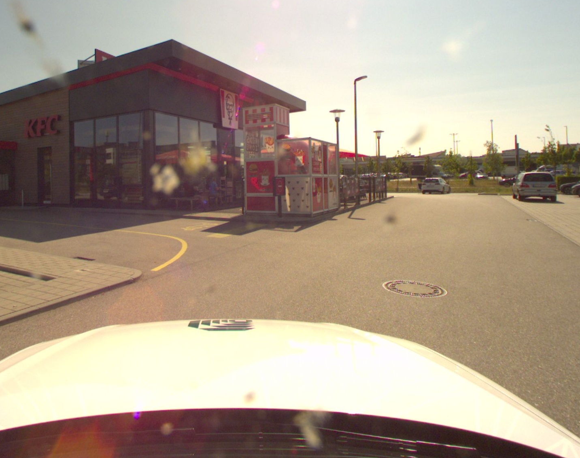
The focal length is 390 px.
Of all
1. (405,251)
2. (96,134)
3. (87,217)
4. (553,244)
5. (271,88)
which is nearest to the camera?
(405,251)

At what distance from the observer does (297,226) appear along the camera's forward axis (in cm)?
1141

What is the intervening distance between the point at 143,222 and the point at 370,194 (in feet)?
41.5

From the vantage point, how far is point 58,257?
656cm

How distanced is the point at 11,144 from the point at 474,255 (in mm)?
20560

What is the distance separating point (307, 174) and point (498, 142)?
66385 millimetres

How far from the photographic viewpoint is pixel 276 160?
43.4 feet

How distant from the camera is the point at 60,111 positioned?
55.0 ft

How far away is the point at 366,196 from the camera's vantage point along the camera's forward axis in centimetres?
2270

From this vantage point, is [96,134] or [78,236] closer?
[78,236]

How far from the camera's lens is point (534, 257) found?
833cm

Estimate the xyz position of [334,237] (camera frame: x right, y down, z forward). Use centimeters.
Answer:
(96, 17, 972)

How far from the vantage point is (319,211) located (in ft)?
44.5

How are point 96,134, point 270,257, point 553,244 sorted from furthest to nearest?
1. point 96,134
2. point 553,244
3. point 270,257

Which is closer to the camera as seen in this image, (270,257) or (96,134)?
(270,257)

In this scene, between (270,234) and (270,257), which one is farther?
(270,234)

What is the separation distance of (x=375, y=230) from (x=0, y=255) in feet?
29.1

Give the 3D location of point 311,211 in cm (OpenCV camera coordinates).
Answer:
(60, -58, 1296)

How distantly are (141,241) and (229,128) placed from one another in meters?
13.4

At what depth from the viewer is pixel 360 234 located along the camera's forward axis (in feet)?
33.4

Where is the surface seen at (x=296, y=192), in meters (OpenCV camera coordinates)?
(0.15, -1.20, 13.15)

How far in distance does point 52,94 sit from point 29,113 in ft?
6.78

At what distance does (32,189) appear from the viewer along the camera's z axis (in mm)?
17973
